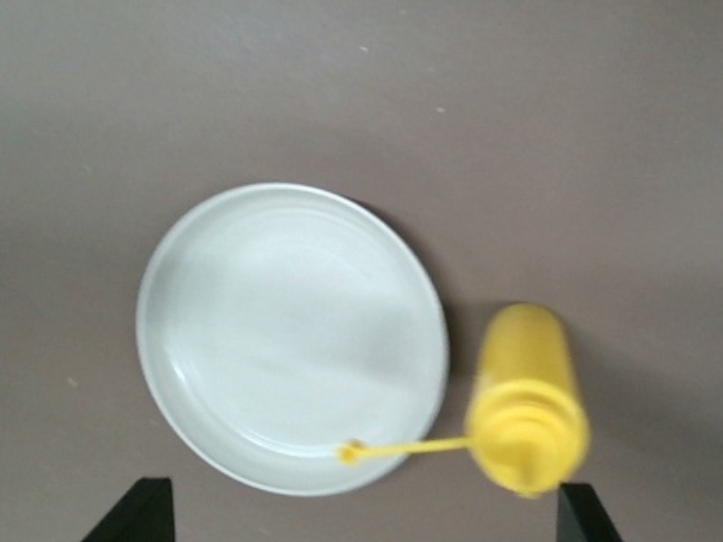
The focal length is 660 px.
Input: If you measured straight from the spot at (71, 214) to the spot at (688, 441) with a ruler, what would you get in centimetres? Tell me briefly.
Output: approx 42.3cm
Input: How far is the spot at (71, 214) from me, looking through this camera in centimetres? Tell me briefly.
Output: Looks like 45.8cm.
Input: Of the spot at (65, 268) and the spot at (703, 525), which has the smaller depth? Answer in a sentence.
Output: The closer one is the spot at (703, 525).
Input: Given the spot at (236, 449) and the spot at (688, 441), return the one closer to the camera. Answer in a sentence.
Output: I'd say the spot at (688, 441).
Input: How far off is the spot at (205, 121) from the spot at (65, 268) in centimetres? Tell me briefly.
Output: 14.8cm or so.
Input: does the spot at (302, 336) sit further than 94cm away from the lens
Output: no
